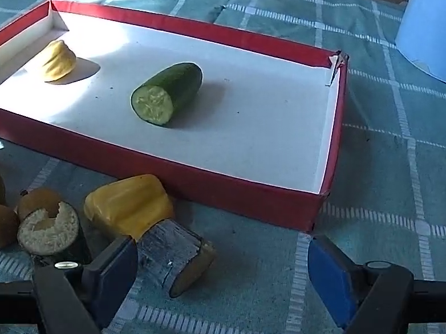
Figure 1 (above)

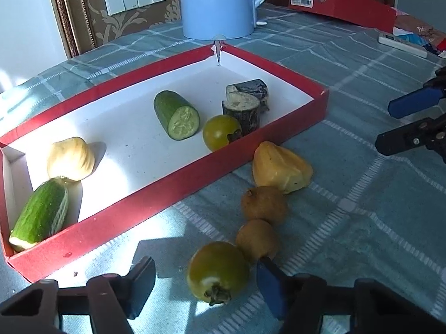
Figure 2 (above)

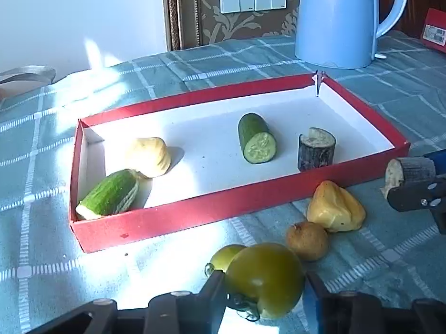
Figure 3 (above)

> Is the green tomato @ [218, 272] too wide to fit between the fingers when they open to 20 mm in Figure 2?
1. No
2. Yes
2
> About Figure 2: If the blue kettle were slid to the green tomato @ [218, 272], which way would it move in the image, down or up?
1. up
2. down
2
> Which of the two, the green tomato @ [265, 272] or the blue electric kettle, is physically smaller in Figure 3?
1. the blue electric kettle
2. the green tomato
2
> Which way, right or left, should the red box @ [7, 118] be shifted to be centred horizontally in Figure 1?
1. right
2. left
1
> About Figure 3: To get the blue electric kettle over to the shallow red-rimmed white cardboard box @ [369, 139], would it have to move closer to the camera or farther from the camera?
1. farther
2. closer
2
